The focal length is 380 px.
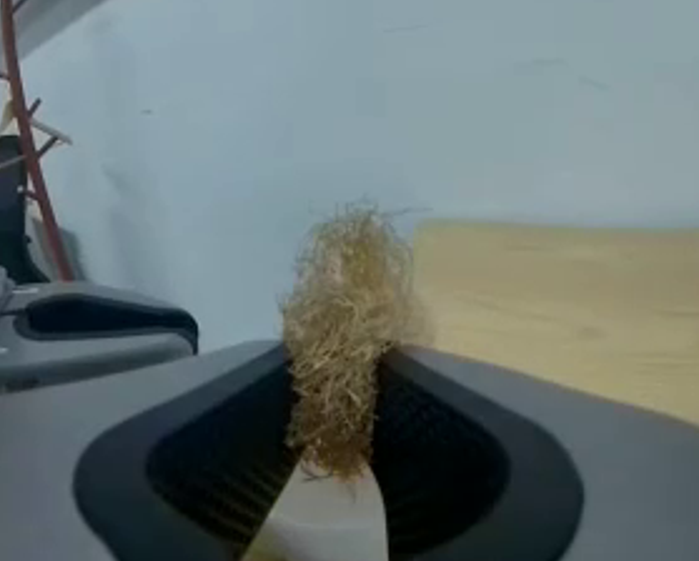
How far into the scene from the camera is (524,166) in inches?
19.69

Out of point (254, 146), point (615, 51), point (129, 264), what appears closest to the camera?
point (615, 51)

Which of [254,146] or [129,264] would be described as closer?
[254,146]

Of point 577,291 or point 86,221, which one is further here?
point 86,221

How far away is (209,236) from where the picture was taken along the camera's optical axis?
0.896 m

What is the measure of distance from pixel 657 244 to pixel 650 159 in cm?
12.5

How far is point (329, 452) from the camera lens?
113mm

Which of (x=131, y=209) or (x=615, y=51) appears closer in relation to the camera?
(x=615, y=51)

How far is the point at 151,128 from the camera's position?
825mm

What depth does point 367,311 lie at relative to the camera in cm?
10.4

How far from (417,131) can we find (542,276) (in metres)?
0.277

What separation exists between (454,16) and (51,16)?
4.360ft

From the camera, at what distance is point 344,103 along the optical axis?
0.570 metres

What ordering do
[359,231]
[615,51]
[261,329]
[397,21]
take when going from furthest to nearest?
[261,329] > [397,21] > [615,51] > [359,231]

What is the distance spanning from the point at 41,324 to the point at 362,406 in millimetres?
174

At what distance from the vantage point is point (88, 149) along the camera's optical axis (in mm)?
1023

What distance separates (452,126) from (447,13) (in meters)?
0.166

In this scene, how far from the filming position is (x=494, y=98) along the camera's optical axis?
46.7cm

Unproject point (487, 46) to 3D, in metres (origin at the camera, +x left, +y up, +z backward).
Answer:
(-0.196, 0.308, -0.432)

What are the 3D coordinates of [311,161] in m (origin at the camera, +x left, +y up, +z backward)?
(0.068, 0.211, -0.654)

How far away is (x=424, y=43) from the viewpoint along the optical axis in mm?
465

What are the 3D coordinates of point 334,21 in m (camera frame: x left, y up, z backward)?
(0.022, 0.404, -0.500)

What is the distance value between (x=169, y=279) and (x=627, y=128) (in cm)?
114.5
